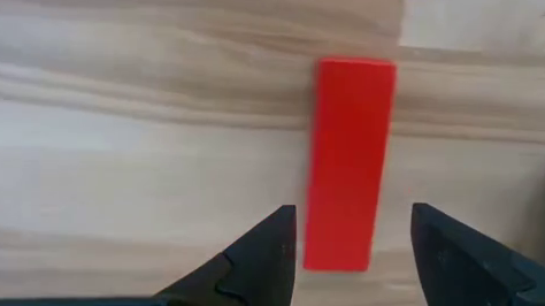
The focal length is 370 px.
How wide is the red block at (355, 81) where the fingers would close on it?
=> 2.5 centimeters
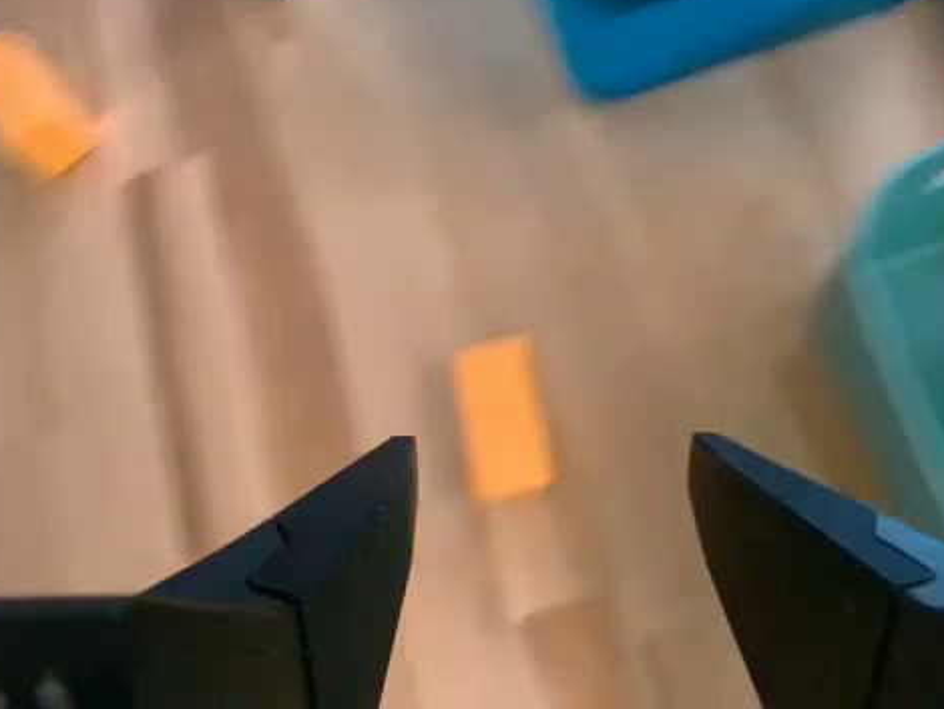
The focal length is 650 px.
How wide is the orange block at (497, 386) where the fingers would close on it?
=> 3.2 centimeters
